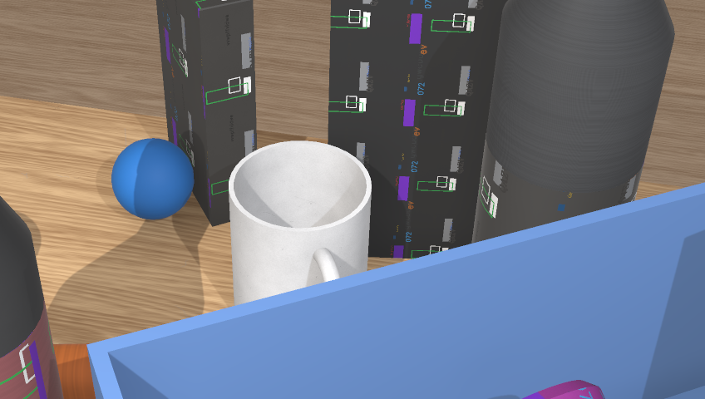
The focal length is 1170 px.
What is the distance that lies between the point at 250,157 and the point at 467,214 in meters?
0.15

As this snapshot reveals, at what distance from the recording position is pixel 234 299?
0.75m

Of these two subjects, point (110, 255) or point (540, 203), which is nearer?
point (540, 203)

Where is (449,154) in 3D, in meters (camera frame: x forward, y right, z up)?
(0.739, 0.061, 0.029)

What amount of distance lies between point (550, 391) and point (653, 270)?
0.12 metres

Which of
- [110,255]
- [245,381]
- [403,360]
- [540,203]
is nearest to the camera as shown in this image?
[245,381]

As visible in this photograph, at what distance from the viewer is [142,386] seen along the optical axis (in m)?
0.52

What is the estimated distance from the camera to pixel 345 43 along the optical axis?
27.07 inches

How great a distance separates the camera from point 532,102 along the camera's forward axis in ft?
1.94

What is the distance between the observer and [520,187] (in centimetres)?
62.5

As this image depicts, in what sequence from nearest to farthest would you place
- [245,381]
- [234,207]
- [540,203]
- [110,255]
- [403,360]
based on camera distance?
[245,381], [403,360], [540,203], [234,207], [110,255]

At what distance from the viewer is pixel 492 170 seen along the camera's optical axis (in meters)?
0.64

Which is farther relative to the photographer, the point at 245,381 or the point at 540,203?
the point at 540,203

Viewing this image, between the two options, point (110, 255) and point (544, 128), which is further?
point (110, 255)

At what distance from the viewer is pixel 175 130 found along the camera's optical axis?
0.84m

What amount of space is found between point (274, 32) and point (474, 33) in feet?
6.87

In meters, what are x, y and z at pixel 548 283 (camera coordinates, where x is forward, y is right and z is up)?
(0.590, 0.099, -0.042)

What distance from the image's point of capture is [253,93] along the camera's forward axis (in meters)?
0.76

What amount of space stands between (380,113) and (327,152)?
41mm

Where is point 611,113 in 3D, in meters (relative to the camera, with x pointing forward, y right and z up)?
(0.583, 0.129, 0.043)

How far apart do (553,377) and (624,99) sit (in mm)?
164

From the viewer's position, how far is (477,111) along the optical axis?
717 millimetres

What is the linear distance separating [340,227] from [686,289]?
196 mm
